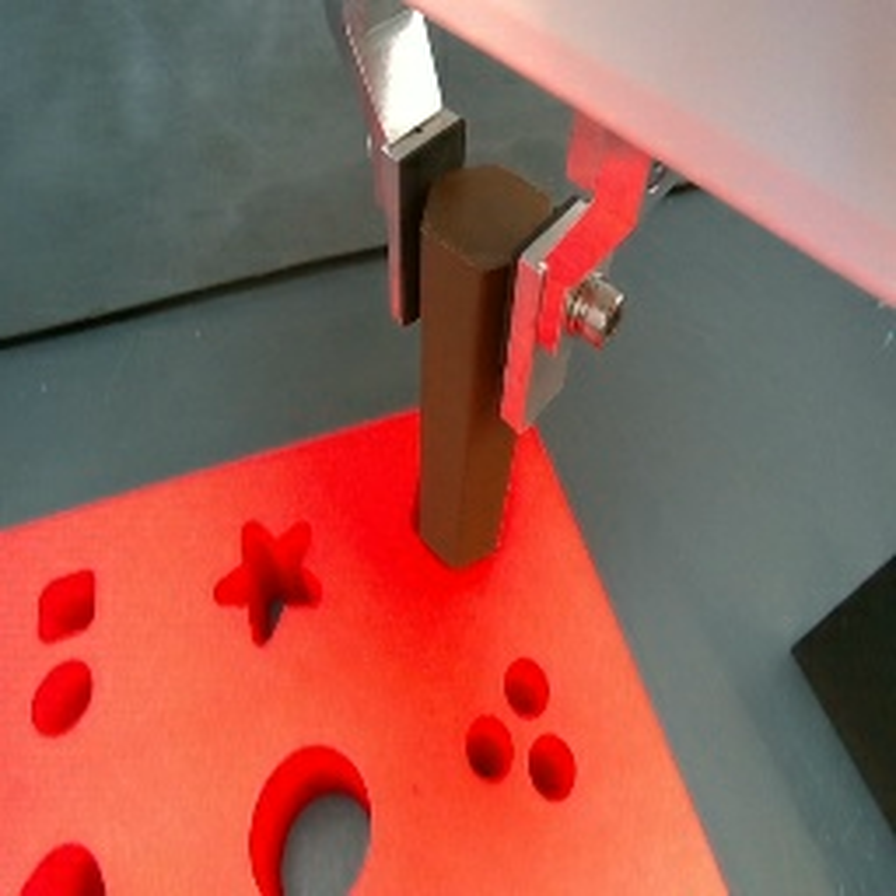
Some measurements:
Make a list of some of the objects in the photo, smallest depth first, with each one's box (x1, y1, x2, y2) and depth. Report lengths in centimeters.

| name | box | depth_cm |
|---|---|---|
| red board with holes | [0, 416, 724, 896] | 18.1 |
| black block | [794, 556, 896, 833] | 21.8 |

